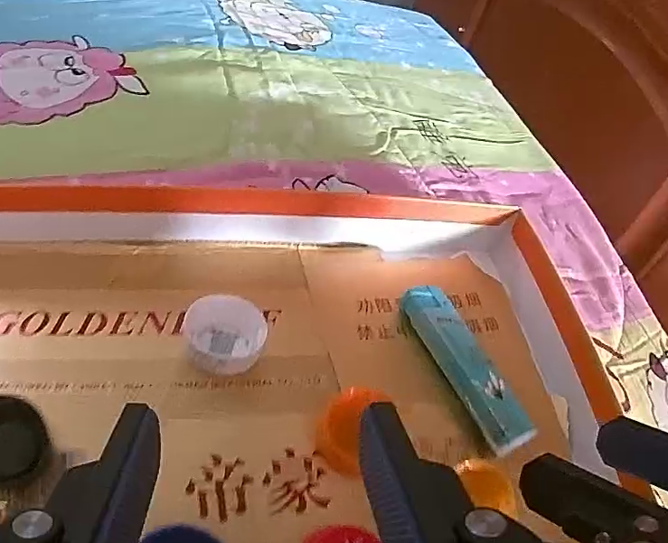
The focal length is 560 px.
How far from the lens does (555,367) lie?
0.242m

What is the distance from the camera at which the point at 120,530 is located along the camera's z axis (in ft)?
0.263

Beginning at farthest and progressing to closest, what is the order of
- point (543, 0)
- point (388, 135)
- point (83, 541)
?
point (543, 0) → point (388, 135) → point (83, 541)

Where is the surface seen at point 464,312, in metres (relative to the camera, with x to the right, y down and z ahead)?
(0.061, 0.019, 0.255)

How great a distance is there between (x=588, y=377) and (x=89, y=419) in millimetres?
203

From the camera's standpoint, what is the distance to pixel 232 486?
16.9 cm

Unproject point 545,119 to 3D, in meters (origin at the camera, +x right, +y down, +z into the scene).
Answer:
(0.297, -0.208, 0.713)

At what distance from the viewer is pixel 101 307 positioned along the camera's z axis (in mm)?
200

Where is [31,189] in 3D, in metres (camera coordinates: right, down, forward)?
(-0.116, -0.032, 0.190)

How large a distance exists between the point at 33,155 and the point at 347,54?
0.255 metres

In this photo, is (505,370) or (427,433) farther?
(505,370)

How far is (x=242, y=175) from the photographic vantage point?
0.277 meters

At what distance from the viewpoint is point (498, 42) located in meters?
0.776

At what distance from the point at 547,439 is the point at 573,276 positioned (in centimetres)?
12.4

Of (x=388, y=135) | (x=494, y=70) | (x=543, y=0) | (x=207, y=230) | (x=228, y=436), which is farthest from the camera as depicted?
(x=494, y=70)

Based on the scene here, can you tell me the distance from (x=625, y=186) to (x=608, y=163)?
0.037 metres

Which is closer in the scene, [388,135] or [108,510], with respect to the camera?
[108,510]

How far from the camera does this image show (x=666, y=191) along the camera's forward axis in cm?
54.6

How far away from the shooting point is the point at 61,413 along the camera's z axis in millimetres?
166

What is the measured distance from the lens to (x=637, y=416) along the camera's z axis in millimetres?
255

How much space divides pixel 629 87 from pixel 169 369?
619 mm

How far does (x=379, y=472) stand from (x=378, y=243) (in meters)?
0.166

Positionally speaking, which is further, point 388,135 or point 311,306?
point 388,135
